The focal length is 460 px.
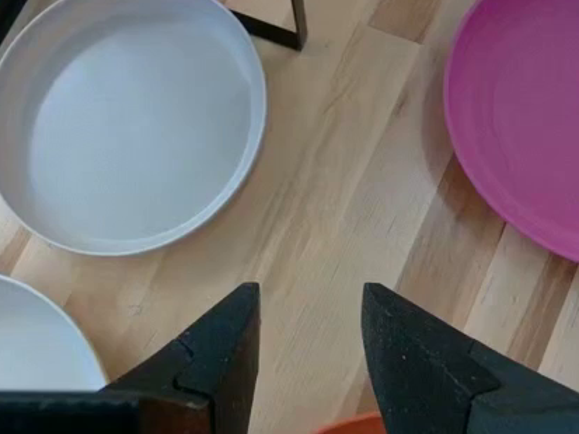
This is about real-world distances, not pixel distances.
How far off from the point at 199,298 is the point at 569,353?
212 millimetres

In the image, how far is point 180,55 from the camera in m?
0.309

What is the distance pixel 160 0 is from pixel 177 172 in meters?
0.121

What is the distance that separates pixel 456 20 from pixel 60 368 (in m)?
0.333

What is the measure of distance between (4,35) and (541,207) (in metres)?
0.380

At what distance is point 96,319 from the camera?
27.7cm

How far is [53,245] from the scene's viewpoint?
273mm

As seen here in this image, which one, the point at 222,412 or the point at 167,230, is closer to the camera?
the point at 222,412

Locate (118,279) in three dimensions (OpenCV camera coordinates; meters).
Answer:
(-0.108, 0.039, 0.282)

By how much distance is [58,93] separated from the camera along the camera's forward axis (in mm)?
311

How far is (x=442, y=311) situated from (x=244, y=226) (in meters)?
0.127

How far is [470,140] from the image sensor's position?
0.269m

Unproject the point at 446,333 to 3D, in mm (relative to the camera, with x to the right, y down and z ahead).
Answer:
(27, 20, 78)

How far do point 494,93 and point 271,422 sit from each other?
0.237m

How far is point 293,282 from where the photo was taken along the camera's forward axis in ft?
0.894

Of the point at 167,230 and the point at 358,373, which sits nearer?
the point at 358,373

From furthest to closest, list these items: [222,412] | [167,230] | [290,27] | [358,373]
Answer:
1. [290,27]
2. [167,230]
3. [358,373]
4. [222,412]

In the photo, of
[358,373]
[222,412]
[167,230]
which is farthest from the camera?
[167,230]

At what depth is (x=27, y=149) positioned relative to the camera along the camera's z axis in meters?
0.304

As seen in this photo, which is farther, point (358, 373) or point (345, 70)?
point (345, 70)

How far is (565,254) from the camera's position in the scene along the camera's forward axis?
0.242 m

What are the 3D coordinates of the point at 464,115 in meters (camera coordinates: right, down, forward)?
(0.104, -0.060, 0.272)

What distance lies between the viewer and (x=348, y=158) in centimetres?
28.5
